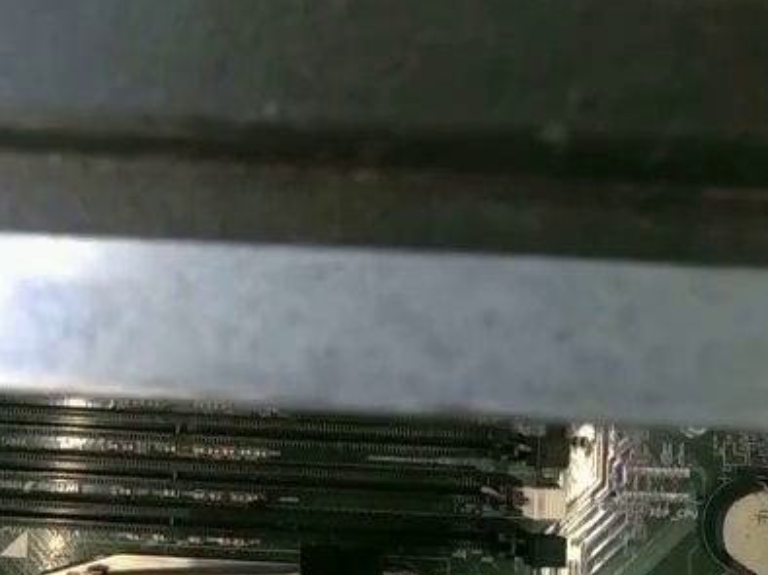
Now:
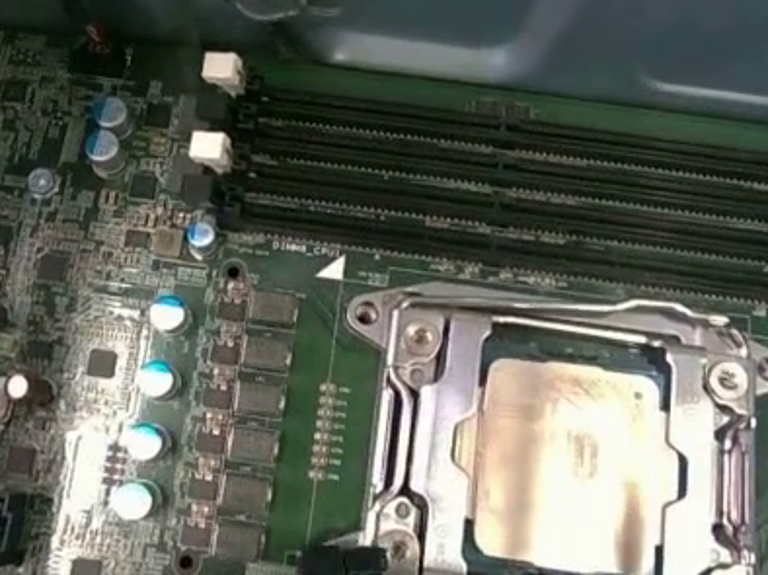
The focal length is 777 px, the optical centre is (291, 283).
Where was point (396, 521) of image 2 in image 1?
out of view
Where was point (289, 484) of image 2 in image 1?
out of view
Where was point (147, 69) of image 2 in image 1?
out of view
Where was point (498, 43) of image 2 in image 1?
hidden
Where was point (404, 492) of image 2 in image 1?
out of view
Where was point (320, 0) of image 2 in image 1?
out of view
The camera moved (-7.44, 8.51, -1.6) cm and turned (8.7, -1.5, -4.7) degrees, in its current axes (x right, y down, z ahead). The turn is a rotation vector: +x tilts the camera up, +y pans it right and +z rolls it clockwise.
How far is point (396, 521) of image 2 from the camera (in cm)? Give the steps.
Same point in image 1: out of view, so can't triangulate
Depth by eye ≈ 16.7 cm
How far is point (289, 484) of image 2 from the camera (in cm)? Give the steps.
Same point in image 1: out of view, so can't triangulate
Depth by eye ≈ 17.2 cm
